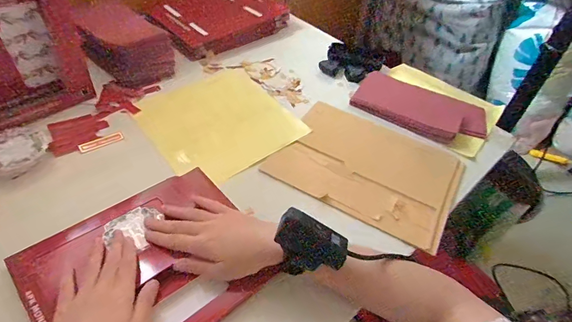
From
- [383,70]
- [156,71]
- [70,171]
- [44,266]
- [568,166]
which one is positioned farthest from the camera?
[568,166]

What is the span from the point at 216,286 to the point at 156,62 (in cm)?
43.5

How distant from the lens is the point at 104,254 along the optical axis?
1.293 ft

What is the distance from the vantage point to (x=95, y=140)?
0.527m

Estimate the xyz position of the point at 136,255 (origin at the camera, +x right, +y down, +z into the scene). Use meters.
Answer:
(-0.163, 0.103, 0.395)

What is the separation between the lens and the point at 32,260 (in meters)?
0.385

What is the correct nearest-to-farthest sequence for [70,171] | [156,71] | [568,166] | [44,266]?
[44,266] < [70,171] < [156,71] < [568,166]

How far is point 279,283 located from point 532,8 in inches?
55.42

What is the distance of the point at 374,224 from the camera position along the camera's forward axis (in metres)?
0.469

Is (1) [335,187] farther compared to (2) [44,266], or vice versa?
(1) [335,187]

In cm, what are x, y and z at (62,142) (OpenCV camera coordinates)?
(-31.5, -2.6, 51.5)

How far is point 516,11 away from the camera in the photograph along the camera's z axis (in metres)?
1.334

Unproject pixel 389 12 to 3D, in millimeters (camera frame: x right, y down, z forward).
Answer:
(404, -576, 1413)

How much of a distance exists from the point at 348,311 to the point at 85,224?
0.317 m

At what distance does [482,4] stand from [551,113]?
1.555ft

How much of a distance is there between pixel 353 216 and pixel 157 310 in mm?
259

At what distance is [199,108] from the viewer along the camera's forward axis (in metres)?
0.626

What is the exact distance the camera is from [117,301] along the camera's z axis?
35.1 cm

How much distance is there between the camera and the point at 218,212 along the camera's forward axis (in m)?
0.427

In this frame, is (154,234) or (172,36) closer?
(154,234)

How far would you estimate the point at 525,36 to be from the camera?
1266mm

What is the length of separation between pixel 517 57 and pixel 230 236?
4.260ft
